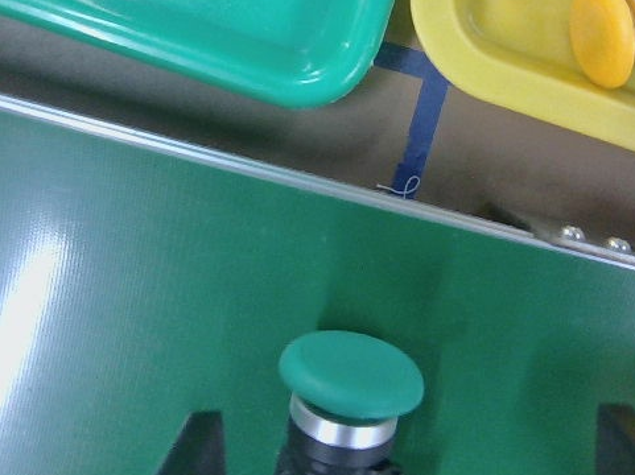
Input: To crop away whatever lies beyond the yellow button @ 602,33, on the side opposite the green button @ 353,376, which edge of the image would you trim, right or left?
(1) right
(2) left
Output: 1
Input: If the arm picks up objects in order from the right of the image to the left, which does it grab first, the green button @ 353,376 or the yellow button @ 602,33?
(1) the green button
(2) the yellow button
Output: 2
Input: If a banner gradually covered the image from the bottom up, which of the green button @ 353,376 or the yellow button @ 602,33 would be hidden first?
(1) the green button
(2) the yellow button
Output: 1
